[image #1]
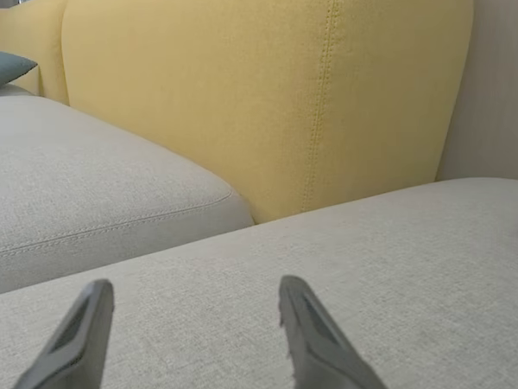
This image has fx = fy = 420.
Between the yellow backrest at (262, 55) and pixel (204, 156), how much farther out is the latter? 13.4 cm
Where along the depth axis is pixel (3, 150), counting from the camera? 60.0 cm
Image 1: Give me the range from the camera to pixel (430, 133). 68.3 cm
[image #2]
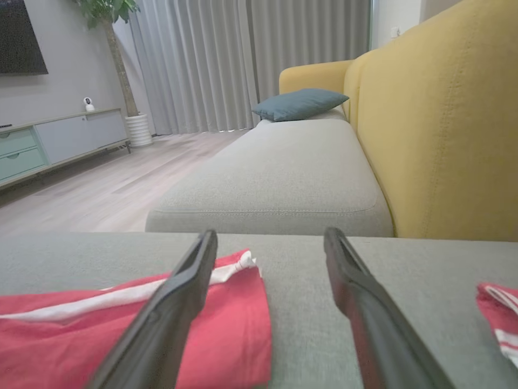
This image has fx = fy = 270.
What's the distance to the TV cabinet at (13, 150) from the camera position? 195.2 cm
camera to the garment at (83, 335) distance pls 17.7 cm
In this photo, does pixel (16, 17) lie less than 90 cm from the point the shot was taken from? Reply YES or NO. NO
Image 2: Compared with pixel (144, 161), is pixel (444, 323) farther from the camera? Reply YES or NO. NO
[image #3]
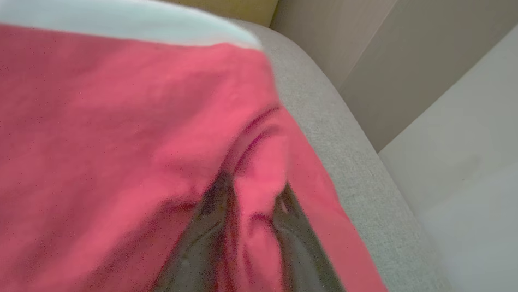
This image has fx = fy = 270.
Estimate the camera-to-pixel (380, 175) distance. 23.2 cm
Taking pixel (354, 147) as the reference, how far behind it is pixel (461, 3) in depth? 5.1 cm
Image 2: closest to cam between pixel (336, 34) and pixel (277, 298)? pixel (277, 298)
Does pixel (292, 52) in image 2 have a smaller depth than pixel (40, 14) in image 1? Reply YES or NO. NO
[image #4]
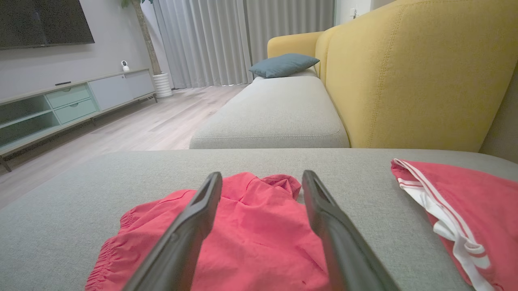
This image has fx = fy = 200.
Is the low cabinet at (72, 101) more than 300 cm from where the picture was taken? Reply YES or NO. NO
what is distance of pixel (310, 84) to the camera 118.2 cm
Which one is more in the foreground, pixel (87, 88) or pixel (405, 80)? pixel (405, 80)
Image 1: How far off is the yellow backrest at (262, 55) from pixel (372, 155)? 19.8 cm
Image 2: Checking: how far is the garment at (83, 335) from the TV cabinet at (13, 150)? 246.9 cm
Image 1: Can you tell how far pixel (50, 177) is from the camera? 50.9 cm
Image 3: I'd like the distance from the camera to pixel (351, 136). 25.4 cm
